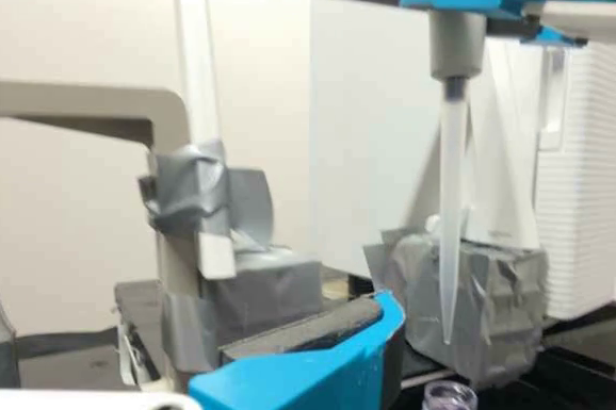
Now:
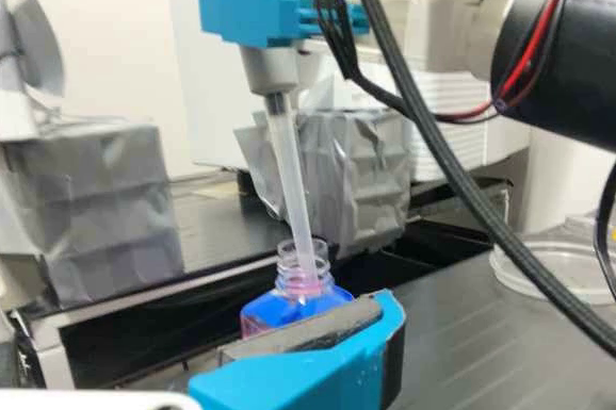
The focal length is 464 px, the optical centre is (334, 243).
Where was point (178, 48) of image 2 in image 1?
[312, 162]
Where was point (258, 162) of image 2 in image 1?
[381, 277]
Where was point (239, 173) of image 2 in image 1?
[351, 276]
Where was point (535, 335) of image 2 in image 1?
out of view
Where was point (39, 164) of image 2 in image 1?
[226, 293]
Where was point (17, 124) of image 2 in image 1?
[222, 264]
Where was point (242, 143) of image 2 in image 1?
[369, 258]
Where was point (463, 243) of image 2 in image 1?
[578, 371]
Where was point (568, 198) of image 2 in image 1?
out of view
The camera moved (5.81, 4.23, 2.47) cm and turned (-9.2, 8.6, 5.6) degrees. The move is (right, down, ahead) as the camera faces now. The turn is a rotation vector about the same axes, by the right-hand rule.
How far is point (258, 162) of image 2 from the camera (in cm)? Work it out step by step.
Match in image 1: (381, 277)
Lens distortion: small
Without the rotation = (381, 277) rotated by (9.2, -8.6, -5.6) degrees = (311, 201)
Disparity in x = 311 - 258 = 53 px
Pixels from centre = 311 - 334 = -23 px
Depth = (focal length × move right - pixels from centre × move ahead) / disparity = (464 × 5.81 - (-23) × 2.47) / 53 = (2695.84 - (-56.81)) / 53 = 2752.65 / 53 = 51.9 cm
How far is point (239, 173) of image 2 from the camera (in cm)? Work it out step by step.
Match in image 1: (351, 276)
Lens distortion: small
Without the rotation = (351, 276) rotated by (9.2, -8.6, -5.6) degrees = (281, 203)
Disparity in x = 281 - 239 = 42 px
Pixels from centre = 281 - 334 = -53 px
Depth = (focal length × move right - pixels from centre × move ahead) / disparity = (464 × 5.81 - (-53) × 2.47) / 42 = (2695.84 - (-130.91)) / 42 = 2826.75 / 42 = 67.3 cm
